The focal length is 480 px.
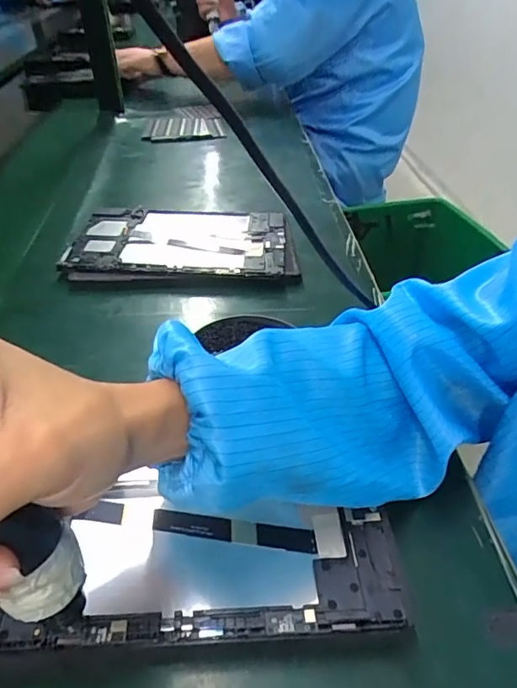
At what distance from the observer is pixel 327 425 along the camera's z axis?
25.0 cm

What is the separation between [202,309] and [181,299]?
27 mm

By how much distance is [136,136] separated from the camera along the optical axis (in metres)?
0.859

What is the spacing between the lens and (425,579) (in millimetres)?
295

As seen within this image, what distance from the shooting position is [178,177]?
2.405 feet

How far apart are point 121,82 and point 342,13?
46.5cm

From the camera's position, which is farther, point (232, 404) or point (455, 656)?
point (455, 656)

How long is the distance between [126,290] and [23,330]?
107 mm

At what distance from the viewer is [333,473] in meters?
0.246

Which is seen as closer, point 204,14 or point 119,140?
point 119,140

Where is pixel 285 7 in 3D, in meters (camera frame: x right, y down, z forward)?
(0.047, -0.597, 0.856)

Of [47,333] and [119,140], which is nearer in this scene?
[47,333]

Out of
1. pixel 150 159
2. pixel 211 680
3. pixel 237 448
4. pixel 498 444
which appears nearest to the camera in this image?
pixel 237 448

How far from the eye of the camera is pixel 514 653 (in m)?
0.258

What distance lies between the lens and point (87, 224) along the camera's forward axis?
587 millimetres

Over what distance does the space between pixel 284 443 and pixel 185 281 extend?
0.322 metres

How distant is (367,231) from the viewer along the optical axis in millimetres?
977

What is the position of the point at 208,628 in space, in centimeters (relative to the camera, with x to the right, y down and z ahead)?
(-2.5, 14.2, 24.2)

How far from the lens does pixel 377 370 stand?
0.292m

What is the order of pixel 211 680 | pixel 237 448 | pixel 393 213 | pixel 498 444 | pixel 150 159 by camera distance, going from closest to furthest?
pixel 237 448 → pixel 211 680 → pixel 498 444 → pixel 150 159 → pixel 393 213

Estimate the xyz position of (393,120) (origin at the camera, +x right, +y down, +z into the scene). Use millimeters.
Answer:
(310, -514, 1112)

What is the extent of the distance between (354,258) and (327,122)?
64.2 centimetres

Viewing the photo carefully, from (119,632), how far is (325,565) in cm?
11.1
